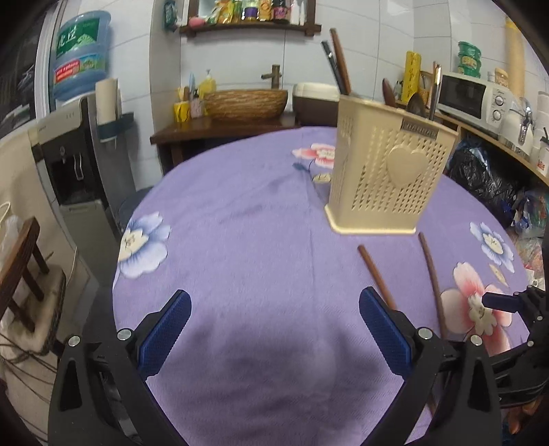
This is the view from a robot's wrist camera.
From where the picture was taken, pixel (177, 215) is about 25.9 cm away.
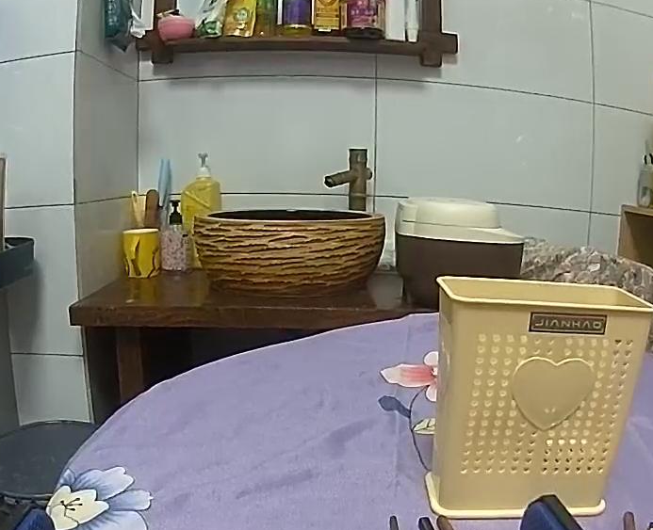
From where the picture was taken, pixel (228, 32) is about 127.4 cm away.
